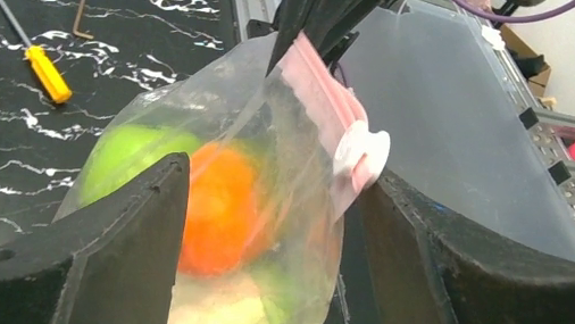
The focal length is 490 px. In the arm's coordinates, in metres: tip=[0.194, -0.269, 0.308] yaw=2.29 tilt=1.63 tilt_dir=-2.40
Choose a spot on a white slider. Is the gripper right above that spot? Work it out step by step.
White slider: pixel (360, 152)
Spot straight below the gripper: below the image
Gap right in the image ~ 0.015 m
Gap up in the image ~ -0.008 m, ignoring height (the point only appears above the landing spot because of the viewpoint)
Image right, in the arm's axes = (cos(yaw), sin(yaw)) = (cos(2.29), sin(2.29)) = (-0.659, 0.752)
Image up, in the arm's axes = (-sin(yaw), cos(yaw)) = (-0.752, -0.659)
Move = gap right * image right + gap up * image up = 0.015 * (-0.659, 0.752) + (-0.008) * (-0.752, -0.659) = (-0.004, 0.017) m
Goal = tip + move = (0.194, -0.269) + (-0.004, 0.017) = (0.190, -0.252) m
Distance to move = sqrt((-0.004)**2 + 0.017**2) = 0.017 m
Lined up (within 0.02 m)? 0.017 < 0.02, so yes
